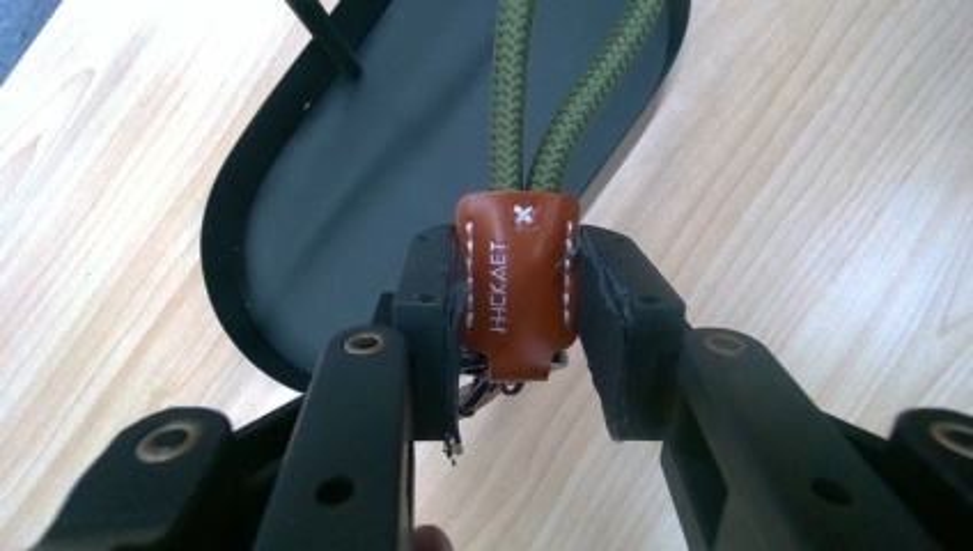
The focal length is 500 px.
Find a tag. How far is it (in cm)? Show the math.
Position in the image: (515, 223)
Endpoints: (518, 191), (518, 379)
Apparent size = 379 − 191 = 188 px
Real size ≈ 3.6 cm
Distance from the camera = focal length × real size ÷ apparent size = 500 × 3.6 ÷ 188 = 9.6 cm
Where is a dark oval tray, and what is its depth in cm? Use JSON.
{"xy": [356, 161], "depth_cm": 27.1}
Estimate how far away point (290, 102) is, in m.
0.256
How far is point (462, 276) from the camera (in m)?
0.095
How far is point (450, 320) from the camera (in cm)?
8.1
